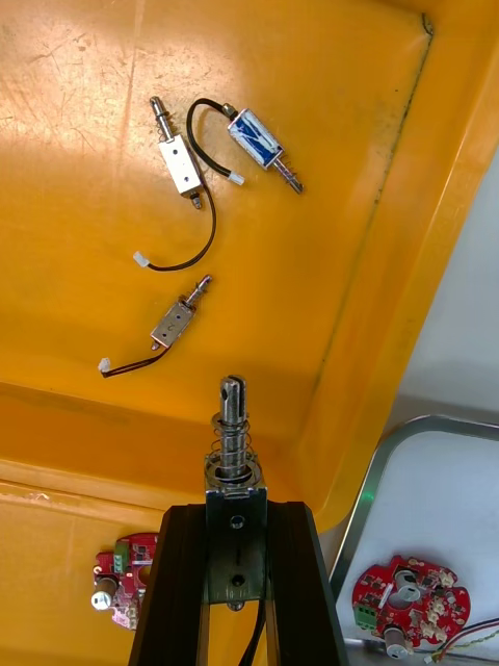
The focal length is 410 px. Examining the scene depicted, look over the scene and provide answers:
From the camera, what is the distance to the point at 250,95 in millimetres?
225

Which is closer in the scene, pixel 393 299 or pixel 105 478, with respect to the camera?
pixel 393 299

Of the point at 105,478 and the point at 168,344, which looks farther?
the point at 168,344

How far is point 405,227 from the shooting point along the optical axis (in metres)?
0.20

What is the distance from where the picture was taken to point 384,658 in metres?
0.35

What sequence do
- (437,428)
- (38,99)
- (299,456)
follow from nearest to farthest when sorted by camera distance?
1. (38,99)
2. (437,428)
3. (299,456)

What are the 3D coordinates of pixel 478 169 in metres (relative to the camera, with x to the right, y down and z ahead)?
(0.103, -0.066, 0.175)

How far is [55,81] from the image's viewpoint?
22.2cm

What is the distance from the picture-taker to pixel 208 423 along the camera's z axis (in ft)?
0.95

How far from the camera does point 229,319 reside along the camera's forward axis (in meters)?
0.27

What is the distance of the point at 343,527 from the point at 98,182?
0.29m

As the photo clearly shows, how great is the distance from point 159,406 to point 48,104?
7.73 inches

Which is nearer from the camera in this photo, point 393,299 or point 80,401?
point 393,299

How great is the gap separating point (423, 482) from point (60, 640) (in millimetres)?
343

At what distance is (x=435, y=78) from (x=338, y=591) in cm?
36.0

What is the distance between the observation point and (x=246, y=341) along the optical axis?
0.889ft

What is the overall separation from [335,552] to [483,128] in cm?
29.6

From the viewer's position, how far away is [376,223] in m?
0.24

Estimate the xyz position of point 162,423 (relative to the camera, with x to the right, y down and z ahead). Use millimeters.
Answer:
(-54, 70, 285)

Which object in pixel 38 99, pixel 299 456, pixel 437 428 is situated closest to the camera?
pixel 38 99

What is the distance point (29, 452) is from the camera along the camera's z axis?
232 millimetres

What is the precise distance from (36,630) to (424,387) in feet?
1.27

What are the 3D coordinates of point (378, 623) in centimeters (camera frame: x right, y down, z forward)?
(11.8, 25.5, 34.2)
